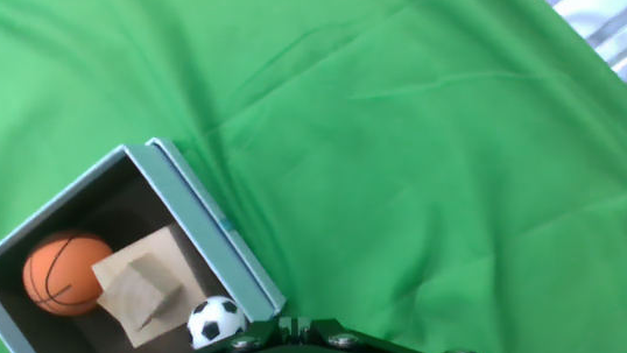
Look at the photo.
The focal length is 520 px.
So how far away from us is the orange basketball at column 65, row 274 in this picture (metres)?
0.345 metres
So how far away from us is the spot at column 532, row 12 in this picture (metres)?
0.364 metres
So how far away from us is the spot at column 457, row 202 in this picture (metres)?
0.375 metres
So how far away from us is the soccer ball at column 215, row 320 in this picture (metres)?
0.305 metres
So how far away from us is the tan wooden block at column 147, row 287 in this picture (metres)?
0.308 metres
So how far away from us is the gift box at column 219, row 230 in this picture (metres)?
0.374 metres
